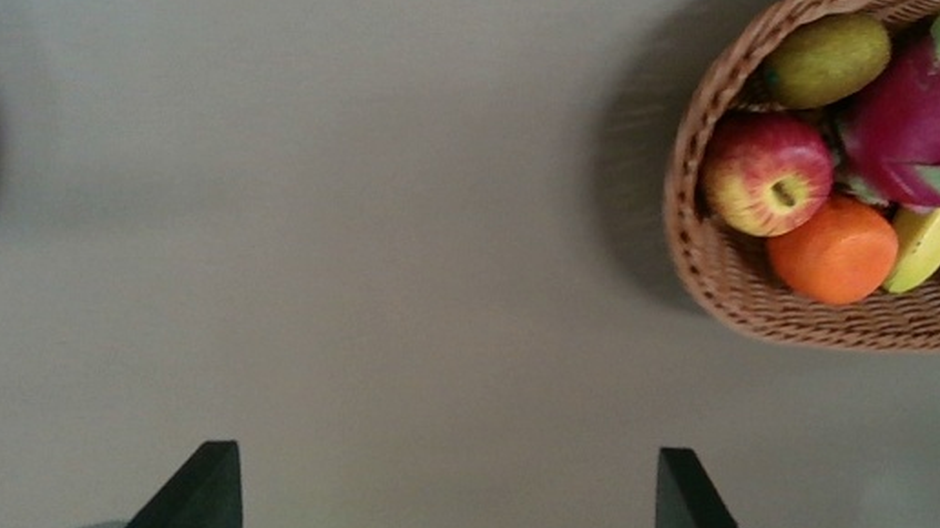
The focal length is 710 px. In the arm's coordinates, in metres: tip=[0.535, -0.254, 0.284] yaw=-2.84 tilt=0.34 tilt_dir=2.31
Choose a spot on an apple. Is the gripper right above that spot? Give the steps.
Apple: at (766, 175)
Spot straight below the gripper: (404, 141)
Gap right in the image: about 0.197 m
Gap up in the image: about -0.011 m
Image right, in the arm's axes = (cos(yaw), sin(yaw)) = (cos(-2.84), sin(-2.84)) = (-0.955, -0.297)
Image up, in the arm's axes = (-sin(yaw), cos(yaw)) = (0.297, -0.955)
Move = gap right * image right + gap up * image up = 0.197 * (-0.955, -0.297) + (-0.011) * (0.297, -0.955) = (-0.191, -0.048) m
New position = tip + move = (0.535, -0.254) + (-0.191, -0.048) = (0.344, -0.302) m
Length of the move = sqrt((-0.191)^2 + (-0.048)^2) = 0.197 m
Lined up (within 0.02 m)? 0.197 >= 0.02, so no
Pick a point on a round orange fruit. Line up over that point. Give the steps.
Round orange fruit: at (835, 259)
Spot straight below the gripper: (404, 141)
Gap right in the image: about 0.250 m
Gap up in the image: about -0.067 m
Image right, in the arm's axes = (cos(yaw), sin(yaw)) = (cos(-2.84), sin(-2.84)) = (-0.955, -0.297)
Image up, in the arm's axes = (-sin(yaw), cos(yaw)) = (0.297, -0.955)
Move = gap right * image right + gap up * image up = 0.250 * (-0.955, -0.297) + (-0.067) * (0.297, -0.955) = (-0.259, -0.010) m
New position = tip + move = (0.535, -0.254) + (-0.259, -0.010) = (0.276, -0.264) m
Length of the move = sqrt((-0.259)^2 + (-0.010)^2) = 0.259 m
Already lined up (within 0.02 m)? 0.259 >= 0.02, so no
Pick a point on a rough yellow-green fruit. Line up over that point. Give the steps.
Rough yellow-green fruit: at (835, 53)
Spot straight below the gripper: (404, 141)
Gap right in the image: about 0.231 m
Gap up in the image: about 0.055 m
Image right, in the arm's axes = (cos(yaw), sin(yaw)) = (cos(-2.84), sin(-2.84)) = (-0.955, -0.297)
Image up, in the arm's axes = (-sin(yaw), cos(yaw)) = (0.297, -0.955)
Move = gap right * image right + gap up * image up = 0.231 * (-0.955, -0.297) + 0.055 * (0.297, -0.955) = (-0.204, -0.121) m
New position = tip + move = (0.535, -0.254) + (-0.204, -0.121) = (0.331, -0.375) m
Length of the move = sqrt((-0.204)^2 + (-0.121)^2) = 0.237 m
Already lined up (within 0.02 m)? 0.237 >= 0.02, so no
